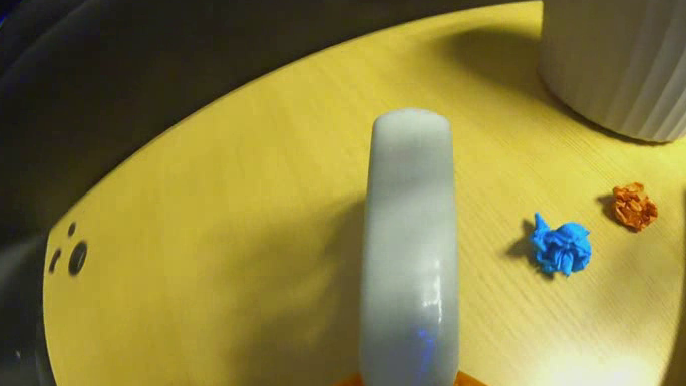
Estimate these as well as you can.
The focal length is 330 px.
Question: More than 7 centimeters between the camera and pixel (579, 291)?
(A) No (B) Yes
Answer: (B)

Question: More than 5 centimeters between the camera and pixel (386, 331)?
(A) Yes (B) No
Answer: (A)

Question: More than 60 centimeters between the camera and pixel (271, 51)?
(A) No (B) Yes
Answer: (A)

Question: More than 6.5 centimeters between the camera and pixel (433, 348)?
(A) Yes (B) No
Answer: (A)

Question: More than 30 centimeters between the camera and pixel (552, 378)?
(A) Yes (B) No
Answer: (B)

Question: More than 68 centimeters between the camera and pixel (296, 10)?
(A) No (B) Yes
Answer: (A)

